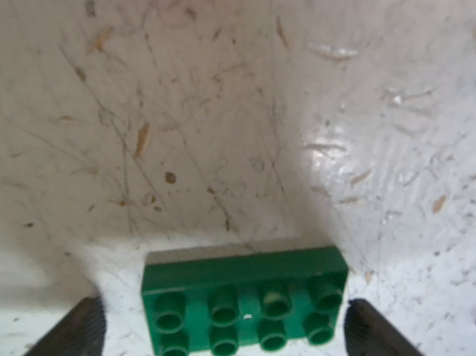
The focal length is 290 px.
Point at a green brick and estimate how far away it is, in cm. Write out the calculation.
Pixel: (218, 304)
Edge pixels: (146, 316), (342, 296)
Apparent size = √((342 − 146)² + (316 − 296)²) = 197 px
Real size ≈ 6.0 cm
Distance = focal length × real size / apparent size = 290 × 6.0 / 197 = 8.8 cm
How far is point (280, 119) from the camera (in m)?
0.075
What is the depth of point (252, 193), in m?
0.085
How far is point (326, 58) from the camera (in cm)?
7.0
